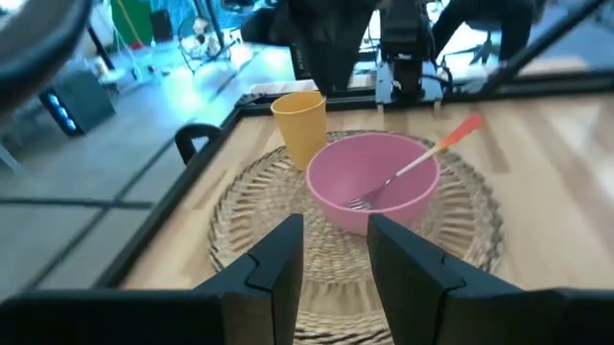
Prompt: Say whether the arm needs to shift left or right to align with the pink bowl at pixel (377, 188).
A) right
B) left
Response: A

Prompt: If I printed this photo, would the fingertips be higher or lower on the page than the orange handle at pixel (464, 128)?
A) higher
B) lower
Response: B

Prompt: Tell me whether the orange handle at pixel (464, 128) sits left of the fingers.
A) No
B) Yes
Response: A

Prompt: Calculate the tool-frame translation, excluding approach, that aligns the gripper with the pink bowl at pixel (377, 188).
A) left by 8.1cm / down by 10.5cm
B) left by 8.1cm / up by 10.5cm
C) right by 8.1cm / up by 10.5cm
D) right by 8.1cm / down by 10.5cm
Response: D

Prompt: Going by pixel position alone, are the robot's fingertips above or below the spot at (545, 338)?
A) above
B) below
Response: A

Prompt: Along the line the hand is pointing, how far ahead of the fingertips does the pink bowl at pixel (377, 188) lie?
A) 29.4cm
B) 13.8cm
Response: A

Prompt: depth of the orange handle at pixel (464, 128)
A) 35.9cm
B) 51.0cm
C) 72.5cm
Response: A

